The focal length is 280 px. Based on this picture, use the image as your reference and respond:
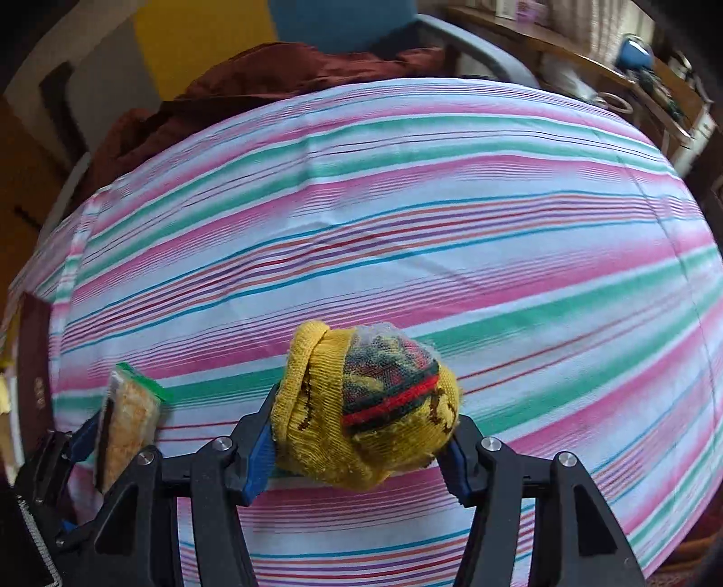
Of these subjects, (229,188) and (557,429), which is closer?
(557,429)

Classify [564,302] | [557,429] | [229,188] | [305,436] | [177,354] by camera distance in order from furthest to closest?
[229,188] > [177,354] > [564,302] > [557,429] > [305,436]

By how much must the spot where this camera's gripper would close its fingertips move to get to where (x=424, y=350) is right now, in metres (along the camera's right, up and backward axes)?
(0.021, 0.026, 0.046)

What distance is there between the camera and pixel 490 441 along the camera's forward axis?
0.076 metres

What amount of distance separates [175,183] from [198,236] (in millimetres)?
123

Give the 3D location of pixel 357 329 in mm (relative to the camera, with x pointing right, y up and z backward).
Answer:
(1, -5, -97)

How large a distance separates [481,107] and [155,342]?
432mm

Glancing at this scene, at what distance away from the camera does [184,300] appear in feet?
0.662

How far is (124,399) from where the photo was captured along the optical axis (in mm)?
139

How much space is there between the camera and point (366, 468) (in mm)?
80

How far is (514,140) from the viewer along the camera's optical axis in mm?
220

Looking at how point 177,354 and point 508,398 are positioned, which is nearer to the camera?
point 508,398

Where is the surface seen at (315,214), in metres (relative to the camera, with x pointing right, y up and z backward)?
(-0.032, 0.081, -0.211)

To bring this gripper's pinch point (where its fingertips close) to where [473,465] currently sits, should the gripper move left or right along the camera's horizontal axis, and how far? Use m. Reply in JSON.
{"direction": "right", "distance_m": 0.034}

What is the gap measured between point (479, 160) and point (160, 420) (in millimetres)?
357

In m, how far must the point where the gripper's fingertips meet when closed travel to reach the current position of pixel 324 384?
0.048

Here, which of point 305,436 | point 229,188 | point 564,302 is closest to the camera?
point 305,436

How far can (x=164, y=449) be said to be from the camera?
159mm

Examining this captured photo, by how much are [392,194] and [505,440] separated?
0.644 feet

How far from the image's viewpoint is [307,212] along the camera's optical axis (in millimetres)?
213

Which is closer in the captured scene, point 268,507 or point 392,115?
point 268,507

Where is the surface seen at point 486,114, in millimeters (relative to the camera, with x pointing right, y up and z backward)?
(156, 239, -238)

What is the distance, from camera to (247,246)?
210 millimetres

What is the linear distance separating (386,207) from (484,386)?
14.8cm

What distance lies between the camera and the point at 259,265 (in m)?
0.202

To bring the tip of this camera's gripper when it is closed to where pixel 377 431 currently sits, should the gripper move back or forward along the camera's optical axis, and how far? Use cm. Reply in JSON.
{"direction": "back", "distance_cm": 5.5}

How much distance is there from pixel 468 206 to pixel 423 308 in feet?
0.322
